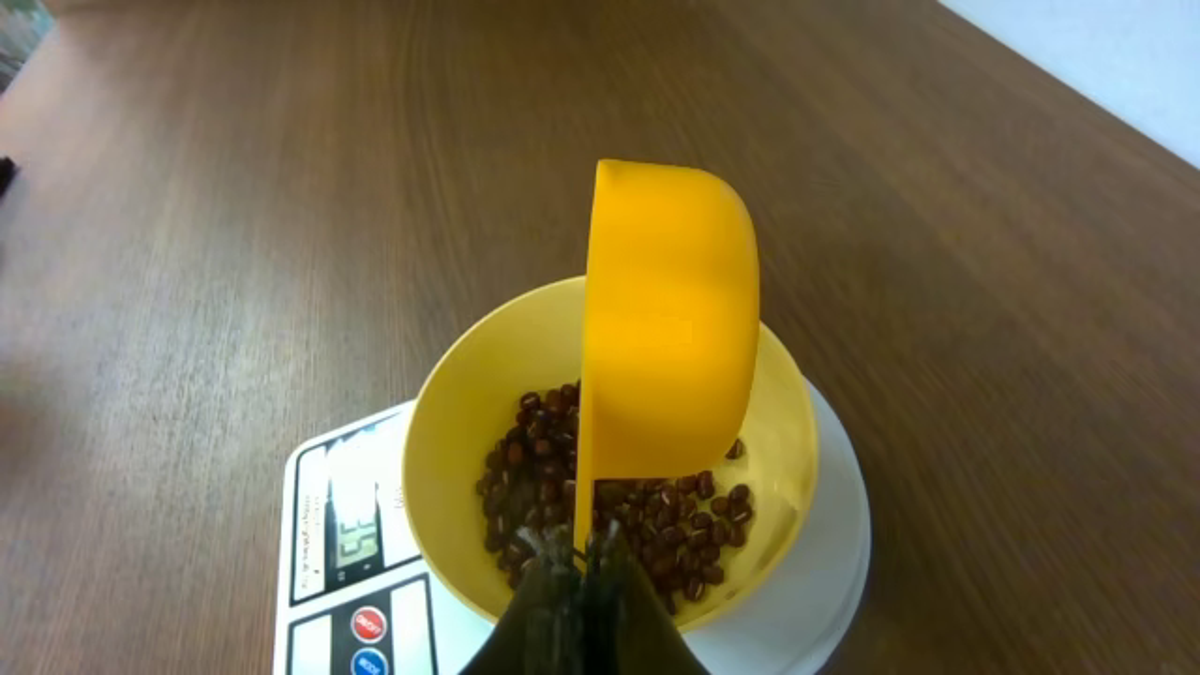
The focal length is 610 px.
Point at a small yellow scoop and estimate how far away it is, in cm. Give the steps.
Position in the image: (672, 254)
Edge pixels: (584, 353), (754, 361)
Size in the image = √((754 - 584)² + (361 - 353)²) = 170 px
Actual size ≈ 2.8 cm
Distance from the camera = focal length · actual size / size in the image = 610 · 2.8 / 170 = 10.0 cm
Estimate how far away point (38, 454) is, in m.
0.308
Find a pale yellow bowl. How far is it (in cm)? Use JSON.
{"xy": [514, 357], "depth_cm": 21.7}
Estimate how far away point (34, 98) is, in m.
0.581
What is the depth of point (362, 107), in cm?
48.4
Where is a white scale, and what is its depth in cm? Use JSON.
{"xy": [372, 619], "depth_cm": 21.5}
